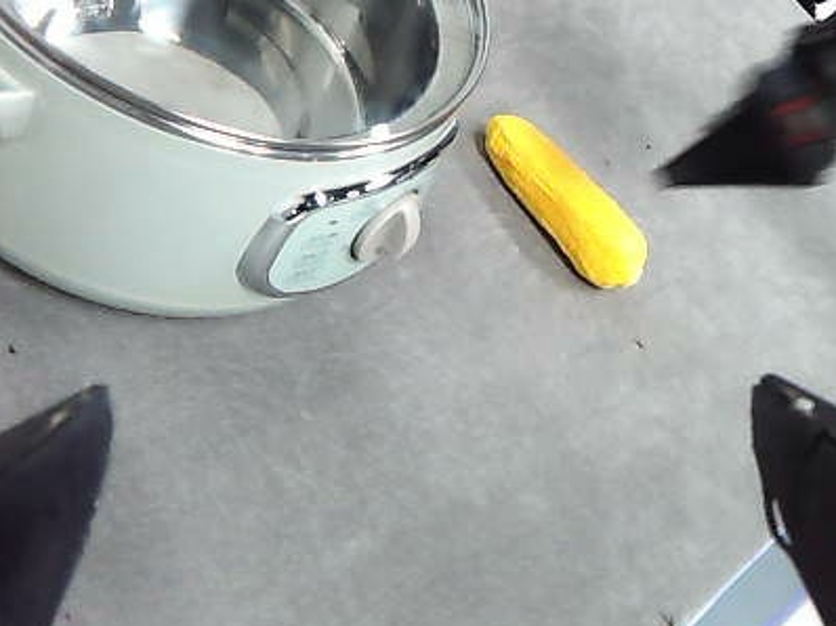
**distance from camera to the corn located at column 566, row 198? (Unit: mm) Just the number.**
578

**To grasp the corn located at column 566, row 198, what opening width is needed? (Unit: mm) Just the number.**
44

**Whats the length of the corn located at column 566, row 198
(Unit: mm) Just the number.**
138

